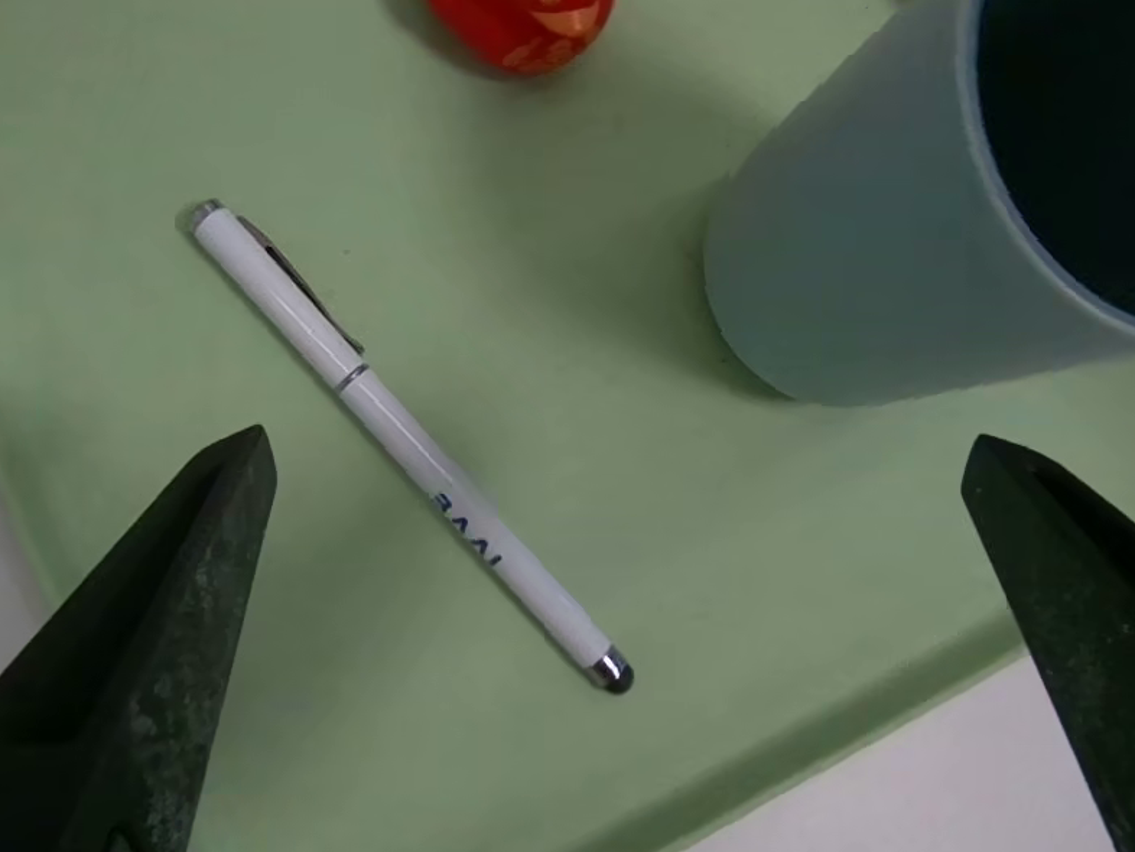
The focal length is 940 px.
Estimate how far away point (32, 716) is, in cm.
7.5
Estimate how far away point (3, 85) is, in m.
0.193
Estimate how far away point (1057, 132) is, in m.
0.179
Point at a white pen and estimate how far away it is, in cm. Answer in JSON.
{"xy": [407, 439], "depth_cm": 20.4}
